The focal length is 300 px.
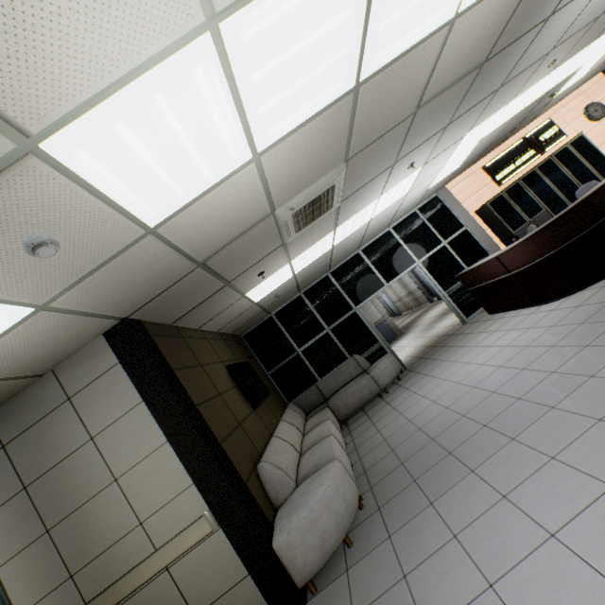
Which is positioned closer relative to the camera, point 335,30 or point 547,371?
point 335,30

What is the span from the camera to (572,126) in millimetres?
8625

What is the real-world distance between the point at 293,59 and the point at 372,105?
1.25m

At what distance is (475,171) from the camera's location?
28.1ft

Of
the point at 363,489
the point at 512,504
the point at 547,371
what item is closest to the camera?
the point at 512,504

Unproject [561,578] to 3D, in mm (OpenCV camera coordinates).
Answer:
(1440, 1529, 1679)

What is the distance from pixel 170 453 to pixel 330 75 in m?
3.60

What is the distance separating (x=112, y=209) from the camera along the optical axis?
76.0 inches

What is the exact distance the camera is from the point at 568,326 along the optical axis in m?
4.16

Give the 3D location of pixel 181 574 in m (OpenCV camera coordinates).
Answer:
(-1.16, 2.60, 2.89)

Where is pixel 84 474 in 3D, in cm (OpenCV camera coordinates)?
(-221, 174, 307)

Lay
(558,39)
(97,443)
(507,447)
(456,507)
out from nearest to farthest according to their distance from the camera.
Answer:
(456,507)
(507,447)
(97,443)
(558,39)

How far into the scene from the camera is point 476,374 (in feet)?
15.5

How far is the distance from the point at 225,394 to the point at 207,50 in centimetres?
400

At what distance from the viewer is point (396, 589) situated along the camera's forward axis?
7.55 feet

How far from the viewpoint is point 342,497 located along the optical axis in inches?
128

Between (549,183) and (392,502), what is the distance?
882 centimetres

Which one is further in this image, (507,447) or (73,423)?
(73,423)

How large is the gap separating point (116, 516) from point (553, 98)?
39.5 ft

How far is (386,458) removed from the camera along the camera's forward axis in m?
4.27

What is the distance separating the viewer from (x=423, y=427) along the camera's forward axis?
433cm

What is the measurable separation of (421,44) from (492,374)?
13.4 feet

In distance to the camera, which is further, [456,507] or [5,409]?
[5,409]
